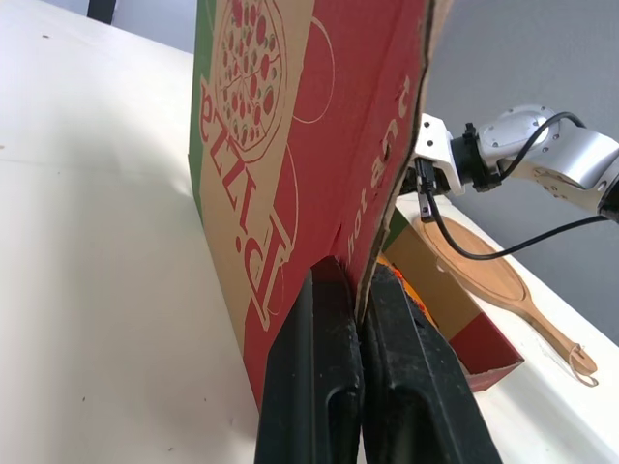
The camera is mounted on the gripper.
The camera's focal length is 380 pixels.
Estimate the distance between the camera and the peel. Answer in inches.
20.8 in.

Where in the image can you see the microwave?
Not found.

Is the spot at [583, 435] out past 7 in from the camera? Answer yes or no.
Yes.

